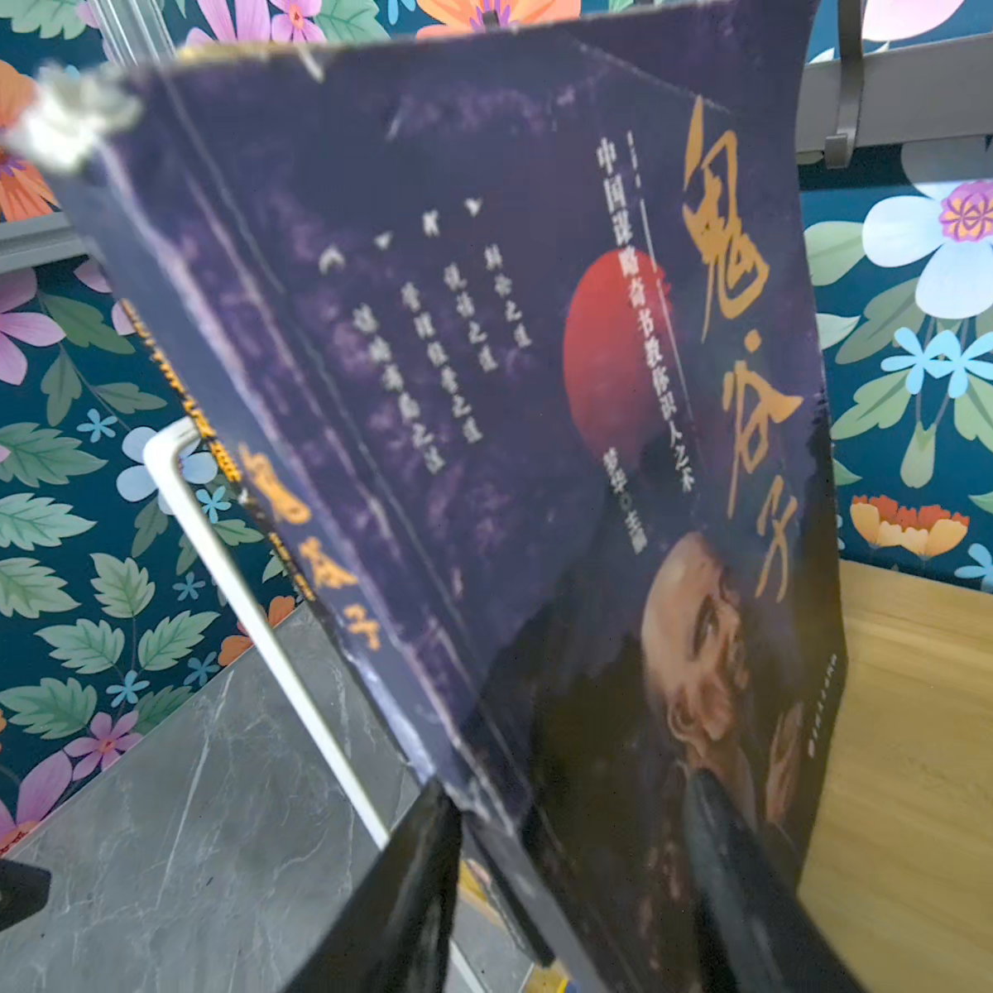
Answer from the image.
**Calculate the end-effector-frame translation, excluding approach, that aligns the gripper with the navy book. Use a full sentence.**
For the TCP to aim directly at the navy book, the required in-plane correction is 0.8 cm left and 6.7 cm up.

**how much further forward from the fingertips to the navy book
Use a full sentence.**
Moving straight along its axis, the tool tip reaches the level of the navy book after 1.2 cm.

